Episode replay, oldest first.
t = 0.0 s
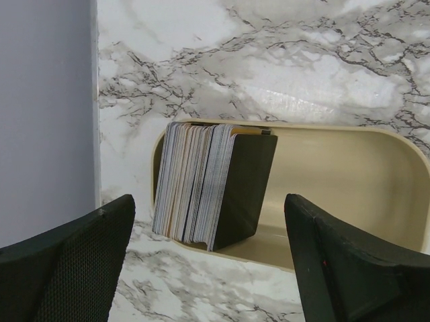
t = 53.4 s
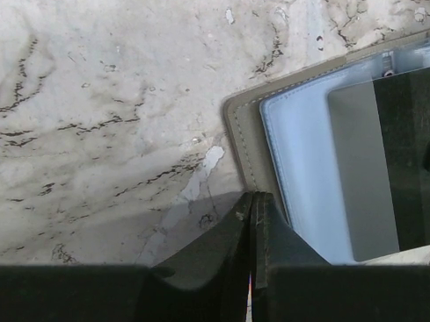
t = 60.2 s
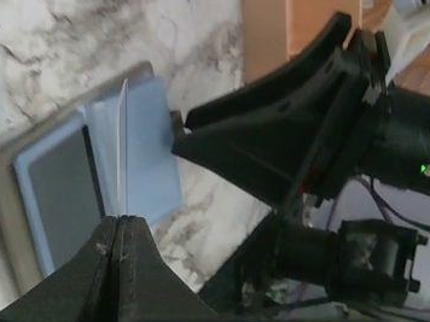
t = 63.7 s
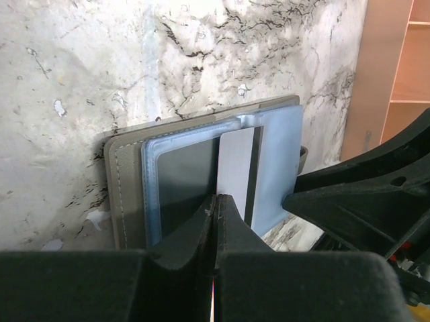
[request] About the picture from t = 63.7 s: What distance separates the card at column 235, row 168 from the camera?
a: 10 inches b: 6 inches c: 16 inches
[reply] b
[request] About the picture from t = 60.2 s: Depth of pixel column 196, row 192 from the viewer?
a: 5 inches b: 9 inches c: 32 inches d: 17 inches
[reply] d
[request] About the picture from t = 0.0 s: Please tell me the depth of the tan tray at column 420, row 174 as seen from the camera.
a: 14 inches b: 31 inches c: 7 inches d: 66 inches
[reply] c
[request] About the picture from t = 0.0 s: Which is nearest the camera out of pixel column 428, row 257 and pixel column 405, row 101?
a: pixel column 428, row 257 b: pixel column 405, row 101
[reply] a
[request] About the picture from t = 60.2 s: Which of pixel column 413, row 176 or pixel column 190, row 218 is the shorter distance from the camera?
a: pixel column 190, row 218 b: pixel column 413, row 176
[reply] b
